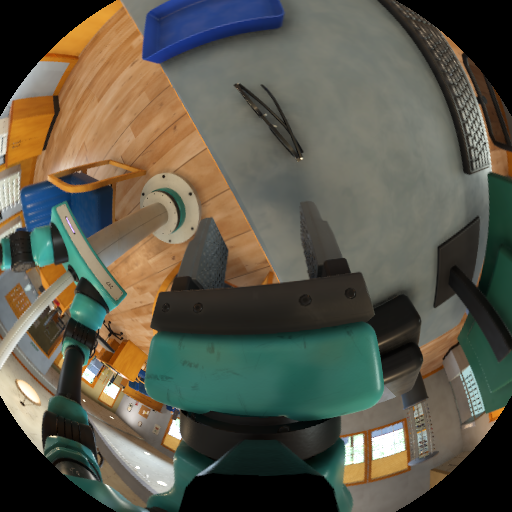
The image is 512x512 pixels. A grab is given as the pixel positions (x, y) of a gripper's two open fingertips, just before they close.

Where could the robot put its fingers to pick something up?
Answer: [[257, 128], [290, 111]]

